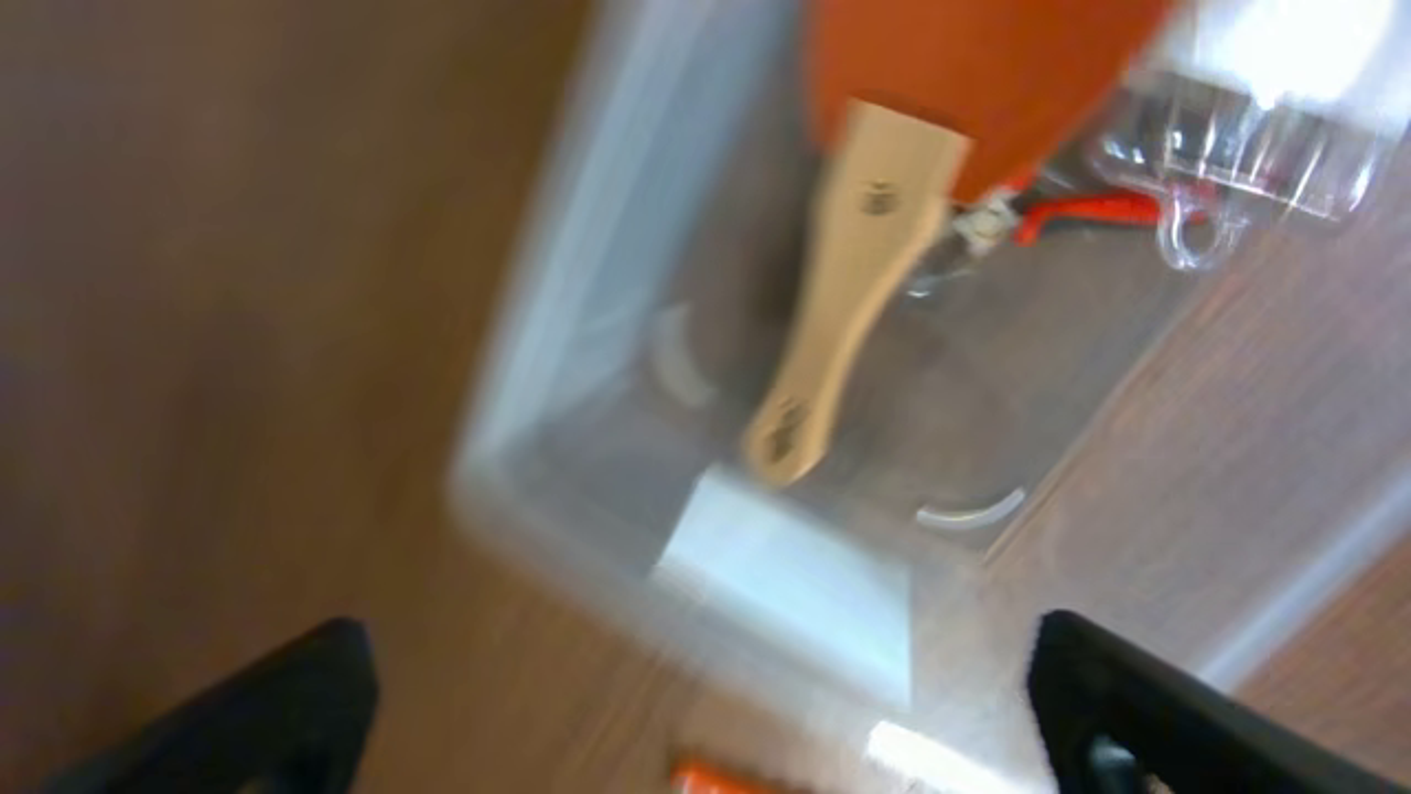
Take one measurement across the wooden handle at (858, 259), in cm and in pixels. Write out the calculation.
Physical span ≈ 13.0 cm
Endpoints: (766, 482), (916, 120)
Span in the image = sqrt((916 - 766)^2 + (482 - 120)^2) = 392 px
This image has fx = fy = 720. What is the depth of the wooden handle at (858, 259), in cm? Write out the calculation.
Depth = focal length * physical span / span in the image = 720 * 13.0 / 392 = 23.9 cm
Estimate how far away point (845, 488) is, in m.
0.280
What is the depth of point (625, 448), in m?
0.296
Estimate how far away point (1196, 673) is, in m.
0.274
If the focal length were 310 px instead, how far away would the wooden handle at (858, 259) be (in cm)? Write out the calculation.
Depth = focal length * physical span / span in the image = 310 * 13.0 / 392 = 10.3 cm
